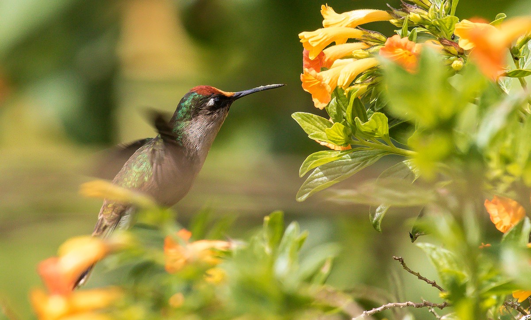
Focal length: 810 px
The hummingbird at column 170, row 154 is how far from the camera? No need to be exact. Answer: 258 millimetres
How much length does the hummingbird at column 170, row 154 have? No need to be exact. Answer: 93 millimetres
